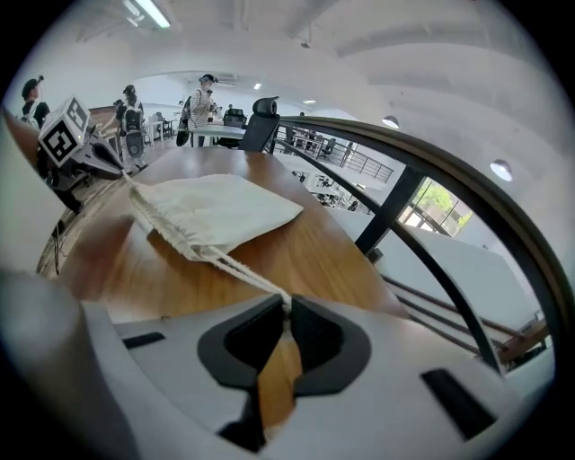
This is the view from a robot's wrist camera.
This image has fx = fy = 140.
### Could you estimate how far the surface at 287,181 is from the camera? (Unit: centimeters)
49.4 cm.

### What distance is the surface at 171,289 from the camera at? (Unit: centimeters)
13.1 cm.

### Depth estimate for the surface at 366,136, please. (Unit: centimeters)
33.3 cm.

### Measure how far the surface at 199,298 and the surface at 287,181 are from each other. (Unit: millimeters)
454 mm.

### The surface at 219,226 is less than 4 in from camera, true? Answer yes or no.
No.

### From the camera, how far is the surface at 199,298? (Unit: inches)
5.4 in.

